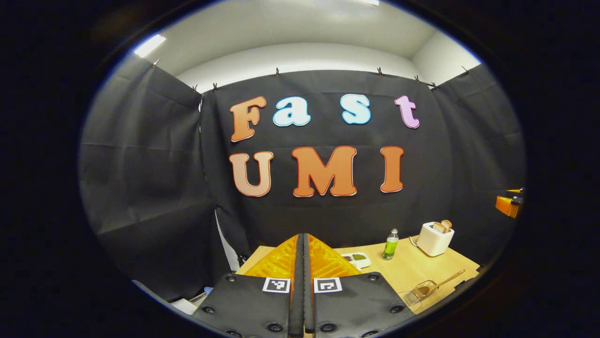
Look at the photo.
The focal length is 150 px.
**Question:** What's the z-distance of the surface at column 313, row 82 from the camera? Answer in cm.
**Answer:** 86.0

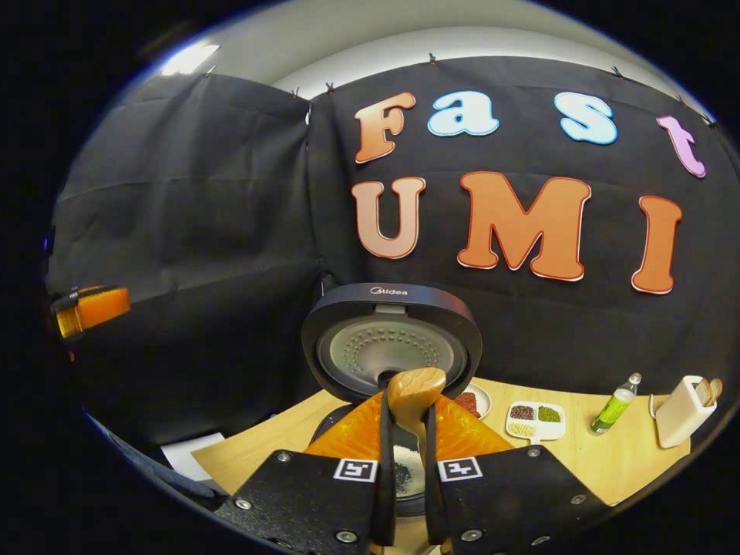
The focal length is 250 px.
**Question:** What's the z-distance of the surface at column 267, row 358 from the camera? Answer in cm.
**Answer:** 89.9

